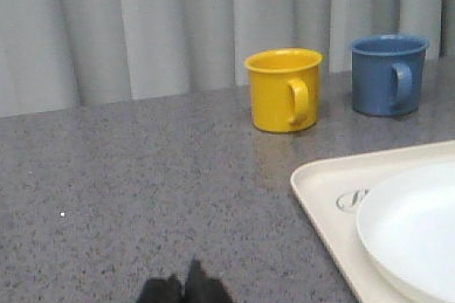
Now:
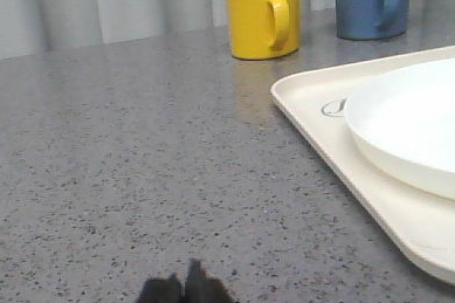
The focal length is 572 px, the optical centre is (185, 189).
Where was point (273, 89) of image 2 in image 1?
[292, 179]
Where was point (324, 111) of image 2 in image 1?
[339, 204]
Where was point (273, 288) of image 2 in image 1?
out of view
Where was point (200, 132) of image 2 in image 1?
[225, 218]
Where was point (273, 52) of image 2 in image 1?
[292, 127]
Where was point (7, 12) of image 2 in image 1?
[45, 71]
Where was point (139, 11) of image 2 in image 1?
[167, 71]
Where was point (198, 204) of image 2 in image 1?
hidden
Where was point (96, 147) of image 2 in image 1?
[130, 229]
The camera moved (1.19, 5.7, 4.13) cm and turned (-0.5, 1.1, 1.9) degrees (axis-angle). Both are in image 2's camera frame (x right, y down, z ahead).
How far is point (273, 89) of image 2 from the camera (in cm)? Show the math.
In image 1: (292, 179)
Lens distortion: small
With the camera's turn undone = (292, 179) rotated by (0.5, -1.1, -1.9) degrees = (280, 171)
Shift in y = 171 - 89 = 82 px
Pixels from centre = 171 - 189 = -18 px
Depth = (focal length * move down - pixels from centre * move ahead) / shift = (572 * 5.7 - (-18) * 4.13) / 82 = (3260.4 - (-74.34)) / 82 = 3334.74 / 82 = 40.7 cm
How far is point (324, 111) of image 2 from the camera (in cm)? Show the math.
In image 1: (339, 204)
Lens distortion: small
With the camera's turn undone = (339, 204) rotated by (0.5, -1.1, -1.9) degrees = (328, 194)
Shift in y = 194 - 111 = 83 px
Pixels from centre = 194 - 189 = 5 px
Depth = (focal length * move down - pixels from centre * move ahead) / shift = (572 * 5.7 - 5 * 4.13) / 83 = (3260.4 - 20.65) / 83 = 3239.75 / 83 = 39.0 cm
